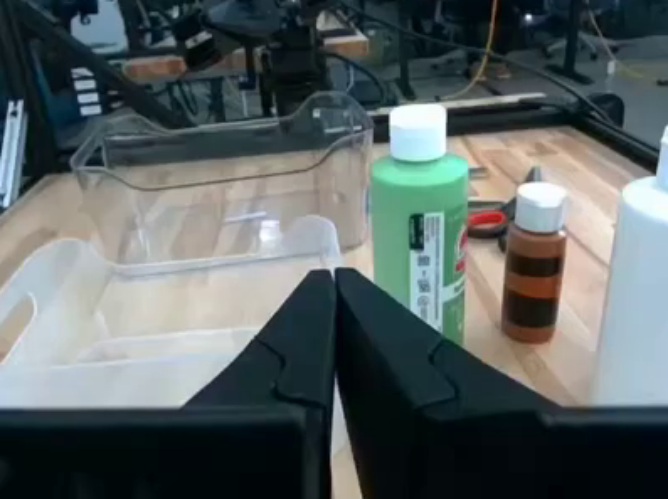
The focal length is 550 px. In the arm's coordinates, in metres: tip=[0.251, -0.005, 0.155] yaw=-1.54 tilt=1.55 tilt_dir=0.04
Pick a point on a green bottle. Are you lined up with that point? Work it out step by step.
Green bottle: at (418, 236)
Spot straight below the gripper: below the picture
Error right in the picture ≈ 0.041 m
Error up in the picture ≈ 0.142 m
Picture right, in the arm's axes = (cos(yaw), sin(yaw)) = (cos(-1.54), sin(-1.54)) = (0.031, -1.000)
Picture up, in the arm's axes = (-sin(yaw), cos(yaw)) = (1.000, 0.031)
Move = error right × picture right + error up × picture up = 0.041 × (0.031, -1.000) + 0.142 × (1.000, 0.031) = (0.143, -0.037) m
Target = tip + move = (0.251, -0.005) + (0.143, -0.037) = (0.394, -0.042) m
Length of the move = √(0.143² + (-0.037)²) = 0.148 m
Lined up (within 0.02 m)? 0.148 ≥ 0.02, so no
